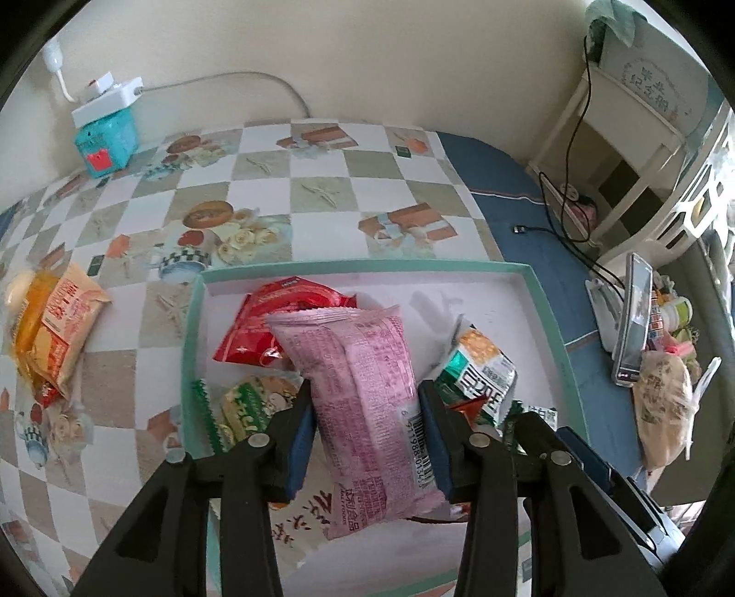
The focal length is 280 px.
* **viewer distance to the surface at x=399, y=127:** 0.355 metres
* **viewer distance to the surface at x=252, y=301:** 0.158 metres
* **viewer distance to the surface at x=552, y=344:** 0.222 metres
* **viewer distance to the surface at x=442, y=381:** 0.180 metres
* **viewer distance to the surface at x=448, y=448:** 0.074 metres
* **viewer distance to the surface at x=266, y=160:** 0.284 metres
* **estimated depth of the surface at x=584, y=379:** 0.239 metres
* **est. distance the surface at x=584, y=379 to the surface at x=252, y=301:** 0.330 metres
